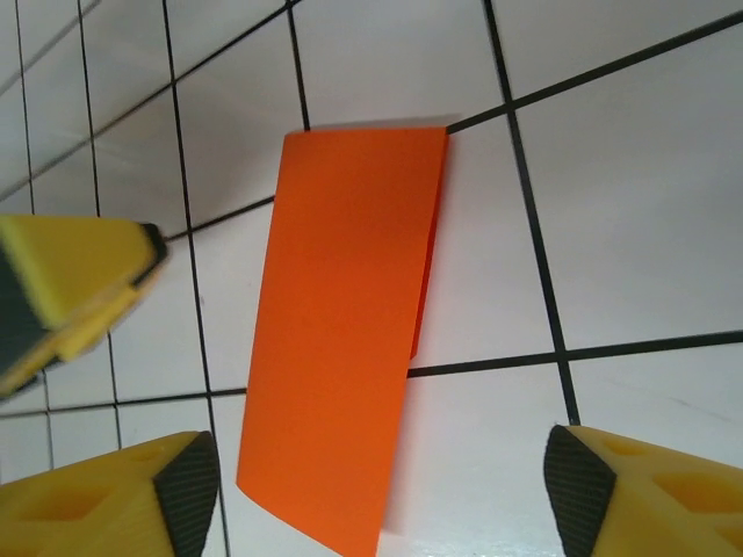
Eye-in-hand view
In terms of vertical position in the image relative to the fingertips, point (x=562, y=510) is further down.
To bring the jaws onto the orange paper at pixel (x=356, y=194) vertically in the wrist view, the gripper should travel 1.3 centimeters up.
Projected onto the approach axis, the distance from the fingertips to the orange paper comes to 14.7 centimeters.
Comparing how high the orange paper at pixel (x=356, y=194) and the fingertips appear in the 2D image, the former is higher.
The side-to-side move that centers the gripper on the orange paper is 0.9 centimeters left.
